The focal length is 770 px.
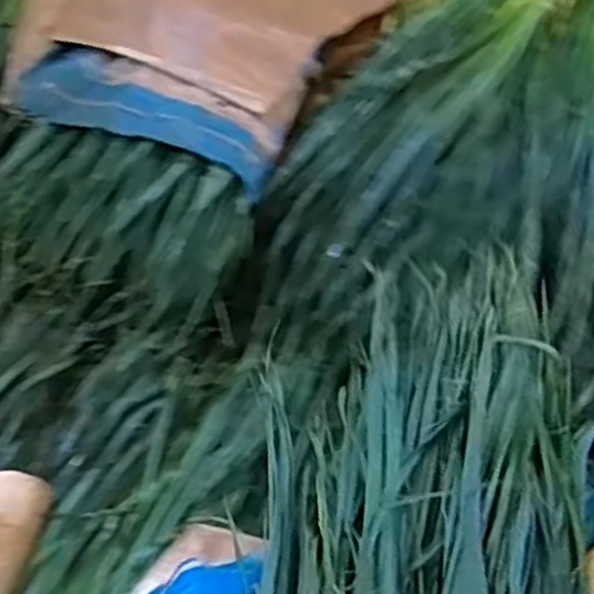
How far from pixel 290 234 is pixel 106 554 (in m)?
0.595

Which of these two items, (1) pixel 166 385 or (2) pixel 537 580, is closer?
(2) pixel 537 580

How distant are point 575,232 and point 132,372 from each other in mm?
635

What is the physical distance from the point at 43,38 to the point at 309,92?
45.2cm

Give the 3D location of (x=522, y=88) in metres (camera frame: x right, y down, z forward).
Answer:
(0.322, -0.302, 1.270)

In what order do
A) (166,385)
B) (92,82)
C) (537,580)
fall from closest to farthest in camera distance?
(537,580) < (166,385) < (92,82)

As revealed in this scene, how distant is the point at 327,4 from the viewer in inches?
51.60

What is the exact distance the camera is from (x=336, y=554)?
1.847 feet

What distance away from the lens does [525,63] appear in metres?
1.293

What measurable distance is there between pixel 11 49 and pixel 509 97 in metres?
0.814

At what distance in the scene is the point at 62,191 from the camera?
45.89 inches

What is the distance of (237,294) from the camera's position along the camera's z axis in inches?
49.53

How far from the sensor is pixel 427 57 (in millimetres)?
1291

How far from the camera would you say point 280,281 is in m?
1.239

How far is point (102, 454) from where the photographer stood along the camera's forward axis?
904 mm

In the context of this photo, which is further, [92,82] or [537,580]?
[92,82]

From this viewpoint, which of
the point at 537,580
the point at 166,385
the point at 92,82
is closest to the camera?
the point at 537,580

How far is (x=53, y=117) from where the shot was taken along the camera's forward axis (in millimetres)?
1204

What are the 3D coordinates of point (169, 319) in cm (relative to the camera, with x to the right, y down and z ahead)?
(-18.9, 3.5, 110.9)

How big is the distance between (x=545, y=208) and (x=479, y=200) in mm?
87

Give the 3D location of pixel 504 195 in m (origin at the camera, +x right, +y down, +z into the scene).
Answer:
(0.285, -0.137, 1.193)

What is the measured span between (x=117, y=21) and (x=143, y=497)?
82.4 centimetres
